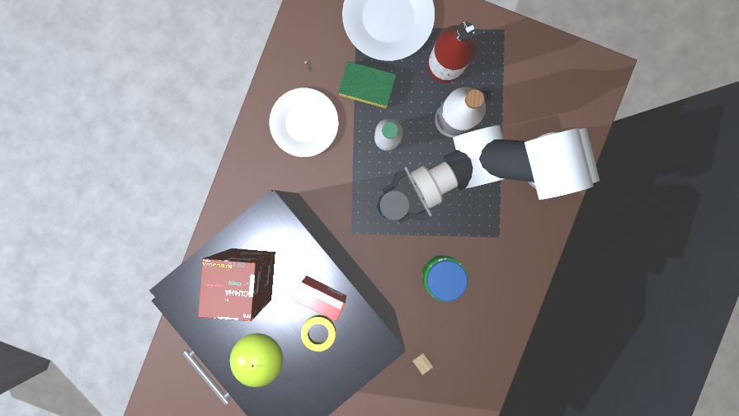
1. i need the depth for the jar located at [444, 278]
Approx. 1.38m.
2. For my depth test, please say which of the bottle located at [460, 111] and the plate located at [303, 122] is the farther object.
The plate.
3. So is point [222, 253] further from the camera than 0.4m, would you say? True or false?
True.
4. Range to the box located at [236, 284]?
Approx. 0.89m.
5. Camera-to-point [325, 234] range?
Approx. 1.31m.
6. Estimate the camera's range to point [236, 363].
Approx. 1.02m.
